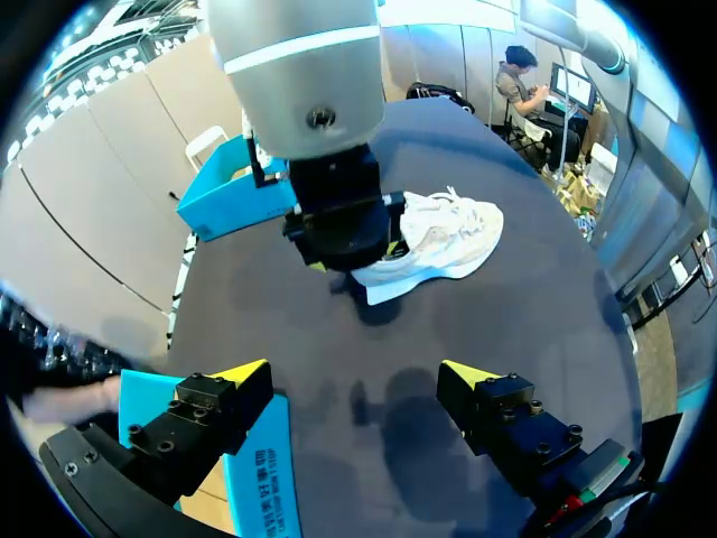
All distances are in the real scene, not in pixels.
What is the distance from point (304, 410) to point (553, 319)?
16.50 inches

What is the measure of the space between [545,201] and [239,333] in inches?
28.30

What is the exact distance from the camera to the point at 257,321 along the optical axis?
1.321 feet

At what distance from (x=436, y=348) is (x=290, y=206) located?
1.428 feet

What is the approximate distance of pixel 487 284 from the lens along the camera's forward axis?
13.58 inches

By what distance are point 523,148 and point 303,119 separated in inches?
92.58

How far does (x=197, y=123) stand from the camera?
1.691m

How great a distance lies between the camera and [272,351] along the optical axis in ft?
1.197

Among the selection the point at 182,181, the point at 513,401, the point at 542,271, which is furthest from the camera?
the point at 182,181

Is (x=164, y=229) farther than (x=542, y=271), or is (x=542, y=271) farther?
(x=164, y=229)

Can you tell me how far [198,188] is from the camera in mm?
559

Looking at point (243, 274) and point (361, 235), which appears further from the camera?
point (243, 274)

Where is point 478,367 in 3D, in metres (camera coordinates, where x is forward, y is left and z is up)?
(0.284, -0.173, -0.130)

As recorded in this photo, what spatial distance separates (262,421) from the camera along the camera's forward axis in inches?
9.39

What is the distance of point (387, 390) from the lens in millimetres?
299

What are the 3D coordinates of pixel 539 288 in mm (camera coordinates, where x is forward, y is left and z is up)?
(315, -312, -23)

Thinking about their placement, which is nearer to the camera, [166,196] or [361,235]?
[361,235]

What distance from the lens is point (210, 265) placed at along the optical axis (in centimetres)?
52.1

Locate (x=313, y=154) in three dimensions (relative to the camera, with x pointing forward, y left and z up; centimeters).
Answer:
(13.0, 2.6, 7.4)

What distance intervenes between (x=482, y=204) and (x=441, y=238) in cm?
12.8

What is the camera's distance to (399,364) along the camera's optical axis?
0.315 m

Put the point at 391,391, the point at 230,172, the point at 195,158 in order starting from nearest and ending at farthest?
1. the point at 391,391
2. the point at 230,172
3. the point at 195,158

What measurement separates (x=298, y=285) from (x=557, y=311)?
1.521 ft
